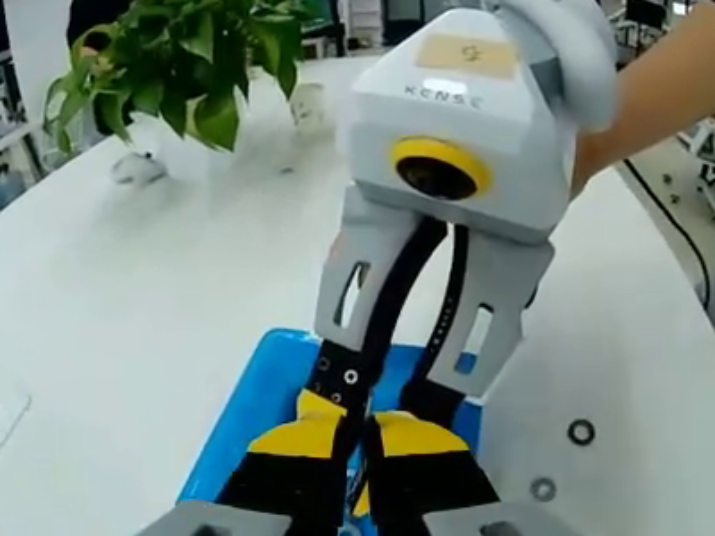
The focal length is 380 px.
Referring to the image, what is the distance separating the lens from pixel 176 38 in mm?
316

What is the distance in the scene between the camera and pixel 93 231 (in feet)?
1.435

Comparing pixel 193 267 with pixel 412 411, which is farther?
pixel 193 267

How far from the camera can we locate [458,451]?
8.7 centimetres

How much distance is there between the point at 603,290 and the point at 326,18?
164.8cm

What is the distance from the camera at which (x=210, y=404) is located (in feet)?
0.761

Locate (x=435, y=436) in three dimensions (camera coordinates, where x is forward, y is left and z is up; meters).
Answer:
(0.097, -0.022, -0.048)

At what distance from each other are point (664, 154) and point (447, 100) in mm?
3510

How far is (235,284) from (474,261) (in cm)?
24.9

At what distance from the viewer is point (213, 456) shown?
15.5cm

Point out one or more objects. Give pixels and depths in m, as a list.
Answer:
- dark washer (580,433): 0.190 m
- potted plant (195,36): 0.316 m

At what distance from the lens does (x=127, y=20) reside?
0.352 meters

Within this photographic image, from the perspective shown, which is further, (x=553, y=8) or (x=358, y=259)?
(x=358, y=259)

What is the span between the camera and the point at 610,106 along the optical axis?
8.4cm

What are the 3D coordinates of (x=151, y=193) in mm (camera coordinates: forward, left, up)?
(512, 319, 111)

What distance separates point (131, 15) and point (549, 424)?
630 millimetres

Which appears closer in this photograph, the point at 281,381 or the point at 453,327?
the point at 453,327

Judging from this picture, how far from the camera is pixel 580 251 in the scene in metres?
0.328
